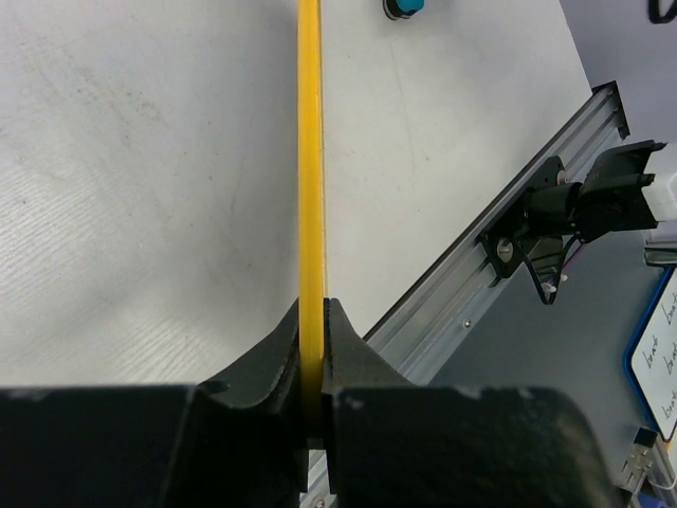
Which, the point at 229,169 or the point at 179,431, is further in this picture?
the point at 229,169

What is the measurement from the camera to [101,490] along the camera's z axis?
30mm

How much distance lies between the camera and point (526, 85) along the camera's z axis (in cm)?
54.1

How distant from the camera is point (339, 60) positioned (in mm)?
383

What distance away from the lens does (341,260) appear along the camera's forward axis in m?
0.378

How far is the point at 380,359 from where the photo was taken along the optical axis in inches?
3.55

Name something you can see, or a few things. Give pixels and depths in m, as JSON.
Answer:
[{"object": "rail", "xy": [456, 277], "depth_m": 0.460}]

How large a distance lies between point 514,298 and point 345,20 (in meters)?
0.369

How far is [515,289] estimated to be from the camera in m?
0.517

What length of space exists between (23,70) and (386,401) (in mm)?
324

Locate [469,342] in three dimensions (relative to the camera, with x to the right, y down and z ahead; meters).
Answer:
(0.150, 0.094, 0.468)

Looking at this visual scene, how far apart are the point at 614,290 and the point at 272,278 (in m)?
0.585

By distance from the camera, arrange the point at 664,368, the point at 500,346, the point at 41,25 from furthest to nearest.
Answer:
the point at 664,368 > the point at 500,346 > the point at 41,25

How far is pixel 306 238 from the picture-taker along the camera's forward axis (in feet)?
0.337

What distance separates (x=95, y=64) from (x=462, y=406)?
0.330 metres

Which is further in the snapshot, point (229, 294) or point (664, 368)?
point (664, 368)

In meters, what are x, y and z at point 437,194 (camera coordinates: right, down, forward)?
(0.109, -0.069, 0.448)

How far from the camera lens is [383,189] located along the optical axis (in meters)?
0.407
